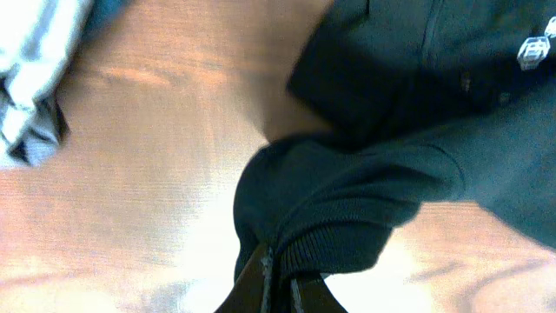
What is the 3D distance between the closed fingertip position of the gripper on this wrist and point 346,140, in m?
0.189

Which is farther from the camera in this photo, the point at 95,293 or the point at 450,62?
the point at 95,293

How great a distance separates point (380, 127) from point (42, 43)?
0.269m

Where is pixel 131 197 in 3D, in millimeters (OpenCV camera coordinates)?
(-144, 39, 271)

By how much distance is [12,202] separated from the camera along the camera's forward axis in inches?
10.61

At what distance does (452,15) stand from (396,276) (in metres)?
0.249

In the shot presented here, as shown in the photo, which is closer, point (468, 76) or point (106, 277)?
point (468, 76)

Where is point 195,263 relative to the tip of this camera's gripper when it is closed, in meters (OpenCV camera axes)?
(-0.083, 0.070, 0.180)

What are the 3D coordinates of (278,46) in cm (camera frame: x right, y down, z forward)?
(-0.2, -10.3, 26.4)

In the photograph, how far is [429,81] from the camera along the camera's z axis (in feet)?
0.845

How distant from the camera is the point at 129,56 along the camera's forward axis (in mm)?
263

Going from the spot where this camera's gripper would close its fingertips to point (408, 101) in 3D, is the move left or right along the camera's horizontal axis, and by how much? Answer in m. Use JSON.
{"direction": "right", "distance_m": 0.119}

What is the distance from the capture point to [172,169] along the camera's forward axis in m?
0.269

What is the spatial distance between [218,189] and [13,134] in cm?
15.5

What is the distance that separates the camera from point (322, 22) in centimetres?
26.0

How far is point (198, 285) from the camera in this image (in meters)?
0.277

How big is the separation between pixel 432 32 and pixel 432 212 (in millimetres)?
168

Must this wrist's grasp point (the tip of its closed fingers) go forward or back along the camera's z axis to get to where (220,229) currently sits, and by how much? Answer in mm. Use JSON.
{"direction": "forward", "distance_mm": 178}

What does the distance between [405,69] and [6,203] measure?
1.309 ft

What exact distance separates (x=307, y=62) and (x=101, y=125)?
20.4cm

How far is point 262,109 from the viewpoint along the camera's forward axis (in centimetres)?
26.7

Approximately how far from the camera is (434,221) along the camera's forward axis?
0.275m

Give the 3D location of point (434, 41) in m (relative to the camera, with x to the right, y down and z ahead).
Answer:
(0.139, -0.104, 0.252)

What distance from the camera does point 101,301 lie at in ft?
0.908
